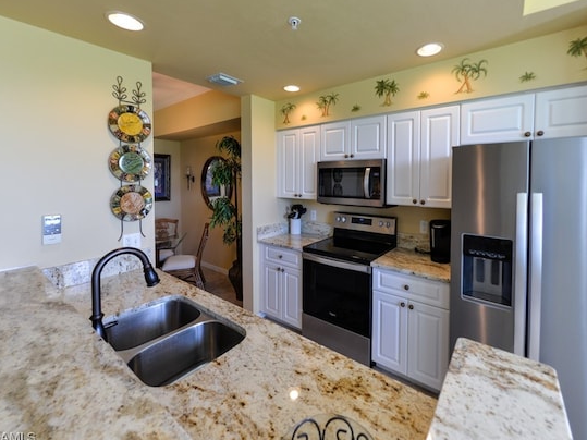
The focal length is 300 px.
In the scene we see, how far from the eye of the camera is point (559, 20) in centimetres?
156

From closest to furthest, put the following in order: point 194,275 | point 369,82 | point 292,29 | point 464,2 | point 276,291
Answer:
point 464,2 → point 292,29 → point 369,82 → point 276,291 → point 194,275

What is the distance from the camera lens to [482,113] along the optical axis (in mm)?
1983

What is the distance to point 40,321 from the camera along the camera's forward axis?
42.1 inches

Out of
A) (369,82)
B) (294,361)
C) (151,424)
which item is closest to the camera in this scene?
(151,424)

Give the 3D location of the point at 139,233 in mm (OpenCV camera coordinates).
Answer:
(-1107, 99, 2230)

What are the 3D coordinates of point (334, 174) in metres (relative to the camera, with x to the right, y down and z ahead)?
(0.40, -0.43, 2.80)

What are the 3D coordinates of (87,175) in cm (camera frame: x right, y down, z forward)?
(-131, -28, 199)

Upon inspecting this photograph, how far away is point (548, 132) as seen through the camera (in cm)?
176

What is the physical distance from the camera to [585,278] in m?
1.34

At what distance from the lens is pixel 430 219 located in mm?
2545

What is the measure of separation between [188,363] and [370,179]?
1.89 m

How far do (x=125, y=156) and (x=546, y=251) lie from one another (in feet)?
8.46

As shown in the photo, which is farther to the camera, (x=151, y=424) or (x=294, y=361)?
(x=294, y=361)

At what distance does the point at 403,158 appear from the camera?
93.8 inches

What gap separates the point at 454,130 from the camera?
2.10 m

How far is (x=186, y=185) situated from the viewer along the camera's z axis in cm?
537

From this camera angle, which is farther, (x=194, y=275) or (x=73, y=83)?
(x=194, y=275)

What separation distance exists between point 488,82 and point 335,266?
67.6 inches

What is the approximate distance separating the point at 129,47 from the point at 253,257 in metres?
2.02

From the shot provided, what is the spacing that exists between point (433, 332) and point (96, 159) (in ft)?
8.34

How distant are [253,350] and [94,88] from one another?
6.37ft

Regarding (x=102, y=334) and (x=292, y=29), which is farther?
(x=292, y=29)
